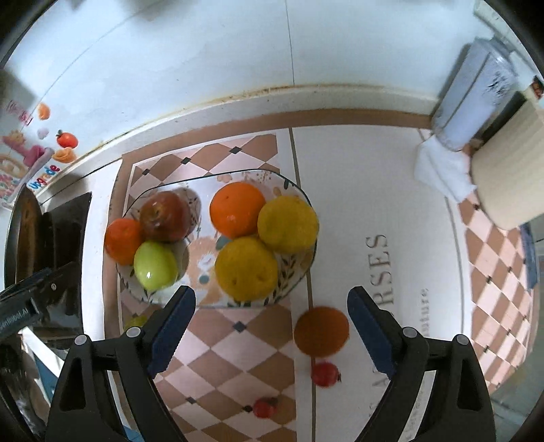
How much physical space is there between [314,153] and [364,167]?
7.3 cm

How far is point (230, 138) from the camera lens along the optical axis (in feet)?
0.989

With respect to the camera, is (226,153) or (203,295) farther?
(226,153)

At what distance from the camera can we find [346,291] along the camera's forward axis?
226 mm

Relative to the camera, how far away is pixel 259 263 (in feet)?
0.603

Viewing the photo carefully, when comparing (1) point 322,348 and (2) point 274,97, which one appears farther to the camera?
(2) point 274,97

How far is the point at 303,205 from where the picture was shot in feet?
0.626

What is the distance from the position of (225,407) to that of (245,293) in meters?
0.185

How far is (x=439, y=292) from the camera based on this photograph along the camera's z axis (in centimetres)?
20.4

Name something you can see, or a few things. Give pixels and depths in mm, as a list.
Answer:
- plate [298, 272]: 214 mm
- yellow citrus [287, 224]: 183 mm
- brown round fruit [321, 330]: 177 mm

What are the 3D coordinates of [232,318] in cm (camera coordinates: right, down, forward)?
(-4.7, 10.5, 23.5)

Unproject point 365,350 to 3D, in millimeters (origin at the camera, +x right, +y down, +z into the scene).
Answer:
(113, 143, 204)

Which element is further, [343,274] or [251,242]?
[343,274]

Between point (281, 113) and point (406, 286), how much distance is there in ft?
1.019

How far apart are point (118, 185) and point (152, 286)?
24.2 cm

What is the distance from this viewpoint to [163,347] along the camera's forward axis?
0.069 meters

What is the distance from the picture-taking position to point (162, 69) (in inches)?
7.59

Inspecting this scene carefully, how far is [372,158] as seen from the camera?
0.862 feet
